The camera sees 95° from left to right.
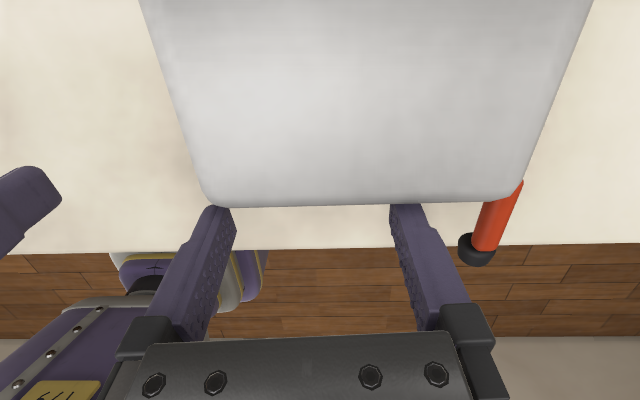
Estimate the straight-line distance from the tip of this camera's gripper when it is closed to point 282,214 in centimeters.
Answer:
8.3

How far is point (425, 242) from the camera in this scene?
0.098 metres

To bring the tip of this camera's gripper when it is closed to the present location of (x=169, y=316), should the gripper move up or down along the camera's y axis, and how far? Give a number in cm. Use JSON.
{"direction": "down", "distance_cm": 2.8}

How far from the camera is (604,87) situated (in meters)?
0.156

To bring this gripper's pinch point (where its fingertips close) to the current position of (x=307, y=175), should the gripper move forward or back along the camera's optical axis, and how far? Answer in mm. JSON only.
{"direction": "back", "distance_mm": 29}

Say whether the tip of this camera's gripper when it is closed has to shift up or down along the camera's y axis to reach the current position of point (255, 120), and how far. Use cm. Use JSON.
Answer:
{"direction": "up", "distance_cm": 3.0}

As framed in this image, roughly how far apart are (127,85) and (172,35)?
0.354 ft

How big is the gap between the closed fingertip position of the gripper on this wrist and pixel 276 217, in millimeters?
86

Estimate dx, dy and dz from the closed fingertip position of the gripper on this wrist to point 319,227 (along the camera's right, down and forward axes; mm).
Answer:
(4, 15, 86)

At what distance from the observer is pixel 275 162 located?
0.323ft

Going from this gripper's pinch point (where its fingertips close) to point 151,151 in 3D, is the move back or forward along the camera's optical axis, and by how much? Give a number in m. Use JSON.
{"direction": "forward", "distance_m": 0.053}

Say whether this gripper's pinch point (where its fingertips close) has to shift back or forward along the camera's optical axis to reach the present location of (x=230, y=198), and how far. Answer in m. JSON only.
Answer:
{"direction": "back", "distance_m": 0.022}

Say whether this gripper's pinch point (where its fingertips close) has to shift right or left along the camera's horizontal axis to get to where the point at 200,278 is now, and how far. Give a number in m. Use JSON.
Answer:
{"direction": "left", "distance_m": 0.035}

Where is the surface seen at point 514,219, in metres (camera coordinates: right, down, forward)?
(0.136, 0.014, 0.207)

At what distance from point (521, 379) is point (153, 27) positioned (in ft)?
6.271

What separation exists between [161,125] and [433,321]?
173 mm

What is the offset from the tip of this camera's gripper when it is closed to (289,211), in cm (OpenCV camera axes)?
(-1.7, 0.3, 7.8)

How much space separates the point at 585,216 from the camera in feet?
0.670

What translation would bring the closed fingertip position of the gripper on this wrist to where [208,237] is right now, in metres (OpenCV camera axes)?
(-0.037, 0.009, -0.020)

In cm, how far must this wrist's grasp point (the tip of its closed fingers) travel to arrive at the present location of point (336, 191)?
2.9
